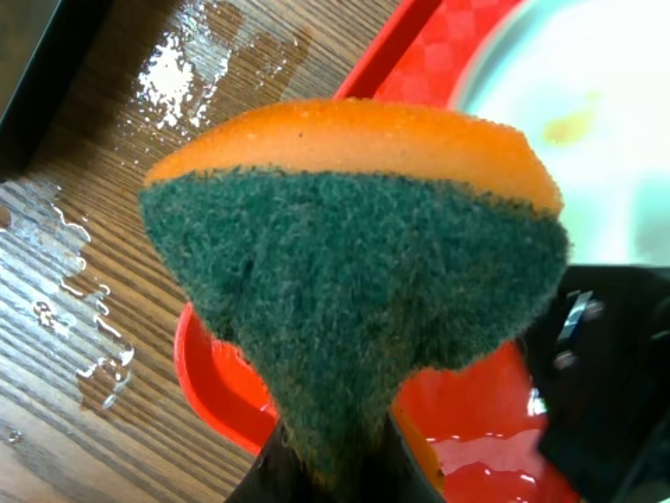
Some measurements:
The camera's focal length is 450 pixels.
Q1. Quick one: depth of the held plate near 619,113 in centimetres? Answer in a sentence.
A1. In this image, the depth of the held plate near 619,113 is roughly 21.5 cm.

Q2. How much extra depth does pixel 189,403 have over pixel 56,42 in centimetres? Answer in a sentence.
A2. Along the depth axis, pixel 189,403 lies beyond pixel 56,42 by 4.5 cm.

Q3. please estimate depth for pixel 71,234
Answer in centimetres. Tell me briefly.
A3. In camera coordinates, pixel 71,234 has a depth of 21.3 cm.

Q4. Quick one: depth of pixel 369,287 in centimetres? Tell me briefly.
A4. Pixel 369,287 lies at roughly 5.8 cm from the camera.

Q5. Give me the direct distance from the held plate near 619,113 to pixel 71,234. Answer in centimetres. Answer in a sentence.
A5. The straight-line distance between the held plate near 619,113 and pixel 71,234 is 26.7 cm.

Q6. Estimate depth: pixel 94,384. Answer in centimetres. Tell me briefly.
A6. The depth of pixel 94,384 is 22.5 cm.

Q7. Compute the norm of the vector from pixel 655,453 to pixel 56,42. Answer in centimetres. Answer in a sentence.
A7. The real-world distance between pixel 655,453 and pixel 56,42 is approximately 23.6 cm.

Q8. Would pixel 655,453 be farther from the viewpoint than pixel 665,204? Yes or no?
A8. no

